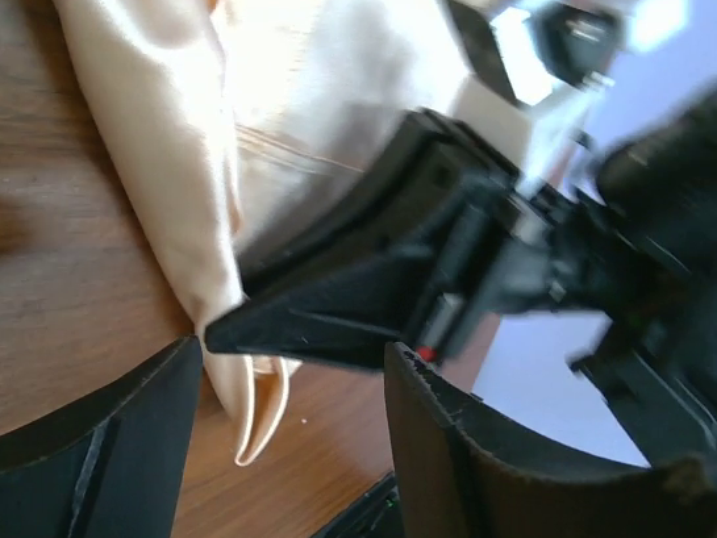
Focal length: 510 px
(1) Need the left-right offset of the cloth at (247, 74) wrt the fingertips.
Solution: left: 0.018 metres
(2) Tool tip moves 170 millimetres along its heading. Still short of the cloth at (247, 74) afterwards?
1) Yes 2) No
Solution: 2
